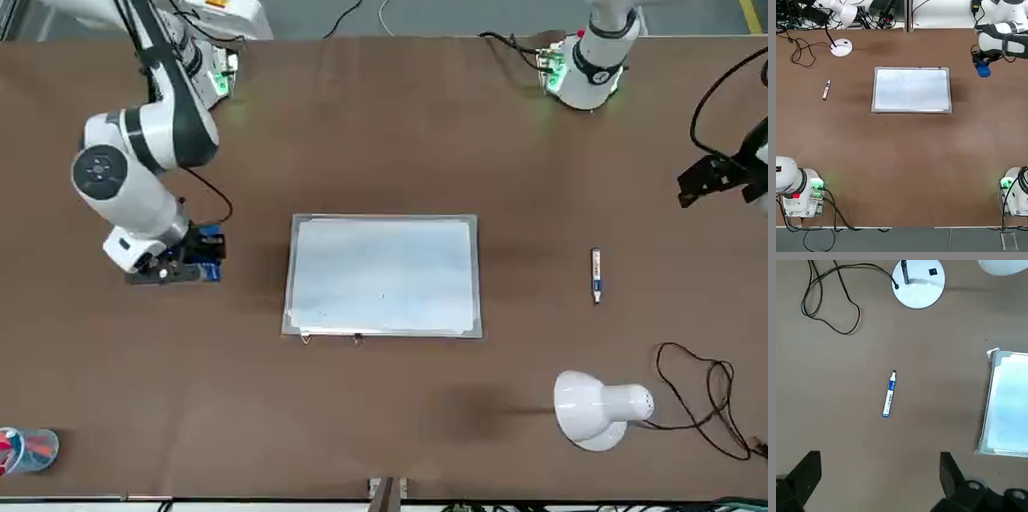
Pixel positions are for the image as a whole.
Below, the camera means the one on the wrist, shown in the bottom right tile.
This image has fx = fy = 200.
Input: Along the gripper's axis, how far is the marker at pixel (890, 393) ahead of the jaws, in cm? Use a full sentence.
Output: The axial distance from the jaws to the marker at pixel (890, 393) is 41.9 centimetres.
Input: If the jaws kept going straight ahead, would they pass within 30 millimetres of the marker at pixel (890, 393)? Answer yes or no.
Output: yes
